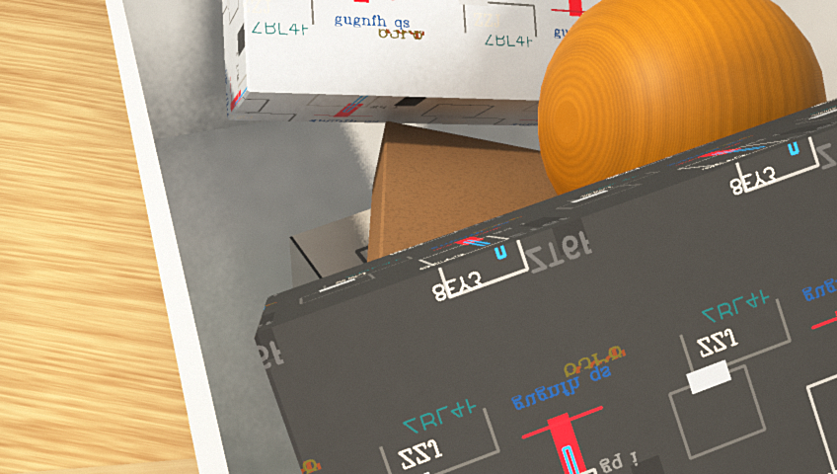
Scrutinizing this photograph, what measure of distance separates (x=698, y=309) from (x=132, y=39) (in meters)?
0.31

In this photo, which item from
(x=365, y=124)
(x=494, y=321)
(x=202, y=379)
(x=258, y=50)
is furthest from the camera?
(x=365, y=124)

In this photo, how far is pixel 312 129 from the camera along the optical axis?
0.45 meters

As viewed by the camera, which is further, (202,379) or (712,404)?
(202,379)

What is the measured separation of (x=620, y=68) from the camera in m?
0.25

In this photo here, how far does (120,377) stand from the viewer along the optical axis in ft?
1.11

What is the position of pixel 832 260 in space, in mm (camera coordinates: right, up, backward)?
(72, -4, -168)

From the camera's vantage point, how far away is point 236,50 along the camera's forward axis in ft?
1.06

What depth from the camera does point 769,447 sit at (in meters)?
0.17

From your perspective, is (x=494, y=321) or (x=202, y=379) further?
(x=202, y=379)

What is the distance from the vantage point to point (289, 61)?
0.31m

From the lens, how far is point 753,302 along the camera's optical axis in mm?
166

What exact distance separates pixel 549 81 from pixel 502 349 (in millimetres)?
135

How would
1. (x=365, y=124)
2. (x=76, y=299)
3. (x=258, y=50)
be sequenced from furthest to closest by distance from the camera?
(x=365, y=124) → (x=76, y=299) → (x=258, y=50)

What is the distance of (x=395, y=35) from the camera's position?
325mm

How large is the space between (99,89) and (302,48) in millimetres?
201

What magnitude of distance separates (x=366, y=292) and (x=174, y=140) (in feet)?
0.99

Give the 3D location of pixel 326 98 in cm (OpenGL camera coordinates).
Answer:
(-3.1, 4.6, -32.0)

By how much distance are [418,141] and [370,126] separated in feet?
0.36

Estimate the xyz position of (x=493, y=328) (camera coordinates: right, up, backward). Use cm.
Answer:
(1.2, -1.5, -16.0)

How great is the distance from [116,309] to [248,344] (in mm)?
56

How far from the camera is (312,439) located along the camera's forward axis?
6.18 inches

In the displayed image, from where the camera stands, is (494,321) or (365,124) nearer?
(494,321)
